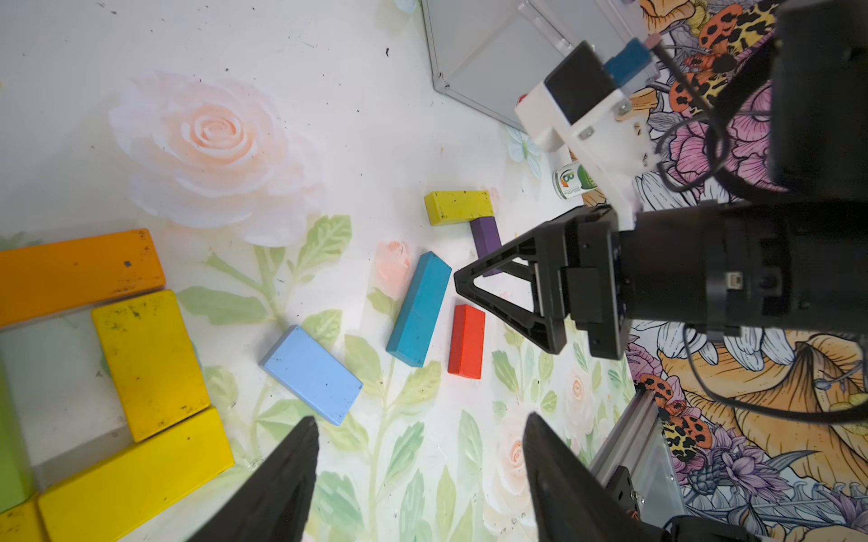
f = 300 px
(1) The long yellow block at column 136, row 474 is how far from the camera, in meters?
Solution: That's 0.134 m.
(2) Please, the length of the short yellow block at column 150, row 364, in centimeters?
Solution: 5.9 cm.
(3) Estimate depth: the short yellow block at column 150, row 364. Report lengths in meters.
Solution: I'd say 0.144 m.
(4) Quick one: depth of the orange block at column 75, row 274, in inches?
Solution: 5.3 in or so.
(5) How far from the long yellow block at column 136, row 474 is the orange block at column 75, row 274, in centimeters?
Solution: 8.7 cm or so.
